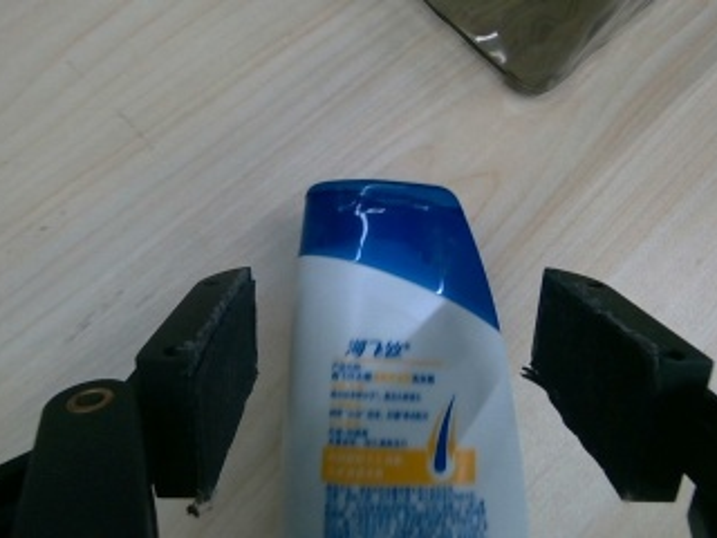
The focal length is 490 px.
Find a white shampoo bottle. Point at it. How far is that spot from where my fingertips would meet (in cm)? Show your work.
Where the fingertips would meet: pixel (395, 301), depth ≈ 11.4 cm
White shampoo bottle: pixel (399, 379), depth ≈ 10.9 cm
Forward = object depth - fingertip depth = 10.9 - 11.4 = -0.5 cm
Right of the fingertips ≈ 0.1 cm
Down from the fingertips ≈ 1.7 cm
Distance = √(forward² + right² + down²) = √((-0.5)² + 0.1² + 1.7²) = 1.8 cm
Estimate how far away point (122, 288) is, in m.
0.146
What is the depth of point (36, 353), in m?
0.140
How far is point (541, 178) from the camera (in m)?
0.161
